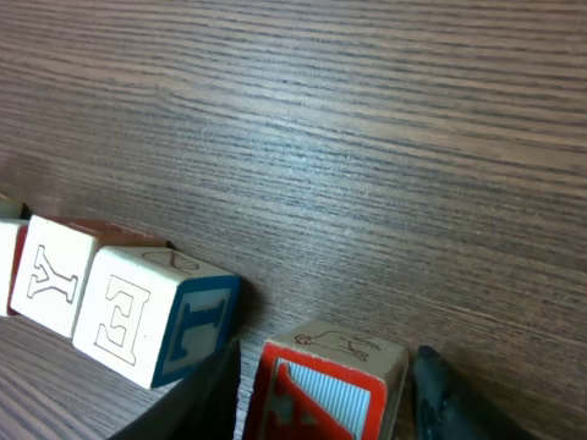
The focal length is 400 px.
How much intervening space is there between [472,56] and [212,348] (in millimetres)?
114

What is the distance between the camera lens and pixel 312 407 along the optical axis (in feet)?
0.28

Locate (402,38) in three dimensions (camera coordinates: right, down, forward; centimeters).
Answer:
(3.2, -5.3, 11.3)

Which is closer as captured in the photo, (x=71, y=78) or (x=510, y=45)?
(x=510, y=45)

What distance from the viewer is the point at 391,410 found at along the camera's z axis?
0.09 m

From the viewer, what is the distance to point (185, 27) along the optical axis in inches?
5.85

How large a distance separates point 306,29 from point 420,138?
0.173ft

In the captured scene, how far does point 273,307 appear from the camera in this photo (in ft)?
0.41

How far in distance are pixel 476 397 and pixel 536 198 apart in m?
0.06

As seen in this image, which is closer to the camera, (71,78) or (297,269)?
(297,269)

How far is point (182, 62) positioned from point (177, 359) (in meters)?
0.10

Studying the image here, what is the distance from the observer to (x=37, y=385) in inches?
6.60

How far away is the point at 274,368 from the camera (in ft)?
0.29

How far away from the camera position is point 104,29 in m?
0.17

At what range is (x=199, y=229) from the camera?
139mm

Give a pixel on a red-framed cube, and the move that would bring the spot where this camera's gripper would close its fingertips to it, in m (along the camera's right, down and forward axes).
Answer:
[307,397], offset (-0.005, 0.003, -0.010)

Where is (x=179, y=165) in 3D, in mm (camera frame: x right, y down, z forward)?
(-40, -19, 145)
